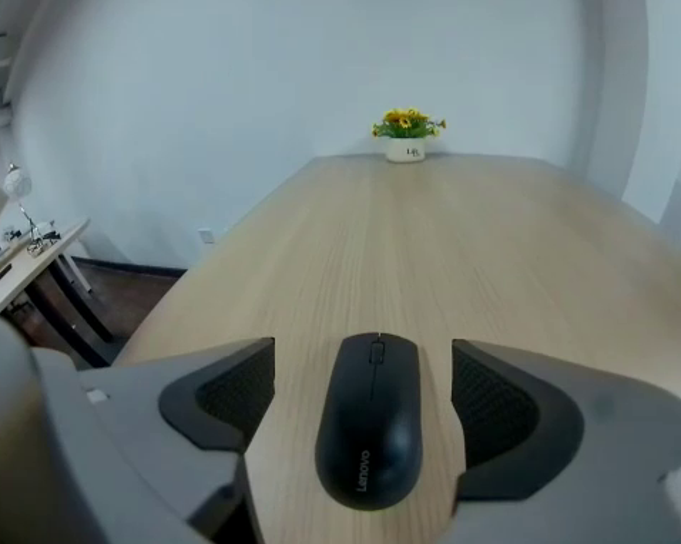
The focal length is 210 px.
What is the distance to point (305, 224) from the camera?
0.351 metres

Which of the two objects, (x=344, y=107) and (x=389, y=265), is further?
(x=344, y=107)

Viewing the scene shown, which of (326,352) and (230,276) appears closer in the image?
(326,352)

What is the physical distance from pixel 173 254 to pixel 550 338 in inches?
73.42

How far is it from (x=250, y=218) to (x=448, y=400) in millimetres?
415

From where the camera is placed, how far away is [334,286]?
0.764 feet

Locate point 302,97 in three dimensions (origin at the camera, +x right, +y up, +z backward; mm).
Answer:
(-161, 646, -650)

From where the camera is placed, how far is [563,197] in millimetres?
321

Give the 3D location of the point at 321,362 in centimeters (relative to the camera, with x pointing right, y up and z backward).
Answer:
(-1.6, -7.3, -17.1)

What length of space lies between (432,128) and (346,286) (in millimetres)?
610

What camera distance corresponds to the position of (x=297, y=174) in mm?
611

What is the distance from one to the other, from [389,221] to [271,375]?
0.285 meters

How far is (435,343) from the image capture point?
0.543ft

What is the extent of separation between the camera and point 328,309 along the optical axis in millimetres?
211

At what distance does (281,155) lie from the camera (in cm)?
81.9

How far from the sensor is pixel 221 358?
7.2 centimetres

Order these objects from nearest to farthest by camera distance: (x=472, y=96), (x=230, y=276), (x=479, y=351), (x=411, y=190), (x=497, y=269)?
1. (x=479, y=351)
2. (x=497, y=269)
3. (x=230, y=276)
4. (x=411, y=190)
5. (x=472, y=96)

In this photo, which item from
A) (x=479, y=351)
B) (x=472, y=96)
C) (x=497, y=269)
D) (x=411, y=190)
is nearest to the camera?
(x=479, y=351)

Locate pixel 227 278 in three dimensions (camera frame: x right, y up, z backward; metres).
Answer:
(-0.146, -0.011, -0.266)

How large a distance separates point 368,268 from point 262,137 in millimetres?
846

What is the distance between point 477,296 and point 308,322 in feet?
0.550

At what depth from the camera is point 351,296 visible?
0.219 meters

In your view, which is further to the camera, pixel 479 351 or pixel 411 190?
pixel 411 190
